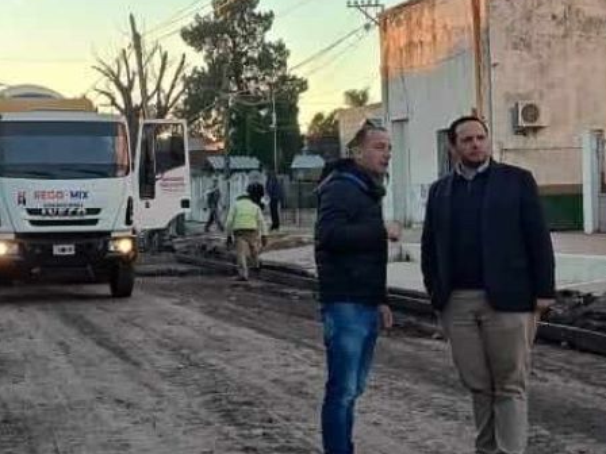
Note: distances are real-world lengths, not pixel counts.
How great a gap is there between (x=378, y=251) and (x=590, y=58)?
98.3 feet

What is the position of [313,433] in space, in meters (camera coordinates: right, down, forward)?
(0.07, 1.35, 8.91)

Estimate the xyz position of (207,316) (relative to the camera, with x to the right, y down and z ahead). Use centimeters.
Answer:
(-121, 116, 1768)

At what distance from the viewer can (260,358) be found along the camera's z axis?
42.8ft

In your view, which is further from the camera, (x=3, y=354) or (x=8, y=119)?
(x=8, y=119)

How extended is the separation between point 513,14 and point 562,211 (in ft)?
20.6

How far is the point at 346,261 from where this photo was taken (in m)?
6.99

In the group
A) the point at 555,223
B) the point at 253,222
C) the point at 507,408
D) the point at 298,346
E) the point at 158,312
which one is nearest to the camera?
the point at 507,408

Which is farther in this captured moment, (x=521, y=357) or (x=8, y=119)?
(x=8, y=119)

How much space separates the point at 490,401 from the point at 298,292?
50.1 ft

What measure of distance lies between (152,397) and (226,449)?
239 centimetres

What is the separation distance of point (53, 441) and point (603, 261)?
1119 cm

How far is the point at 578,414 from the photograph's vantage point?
369 inches

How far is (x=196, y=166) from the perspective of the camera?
53538mm

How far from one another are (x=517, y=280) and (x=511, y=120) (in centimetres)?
2856

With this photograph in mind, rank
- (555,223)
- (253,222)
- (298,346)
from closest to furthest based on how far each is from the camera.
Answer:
(298,346)
(253,222)
(555,223)

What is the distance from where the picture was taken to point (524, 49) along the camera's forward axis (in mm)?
35219

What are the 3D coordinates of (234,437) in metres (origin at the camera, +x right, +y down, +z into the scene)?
(-0.44, 1.36, 8.87)

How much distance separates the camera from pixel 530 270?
691 cm

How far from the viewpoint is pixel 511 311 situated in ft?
22.4

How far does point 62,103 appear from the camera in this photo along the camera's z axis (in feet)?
73.8

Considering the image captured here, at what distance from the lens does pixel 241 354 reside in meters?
13.4

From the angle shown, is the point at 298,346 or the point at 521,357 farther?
the point at 298,346
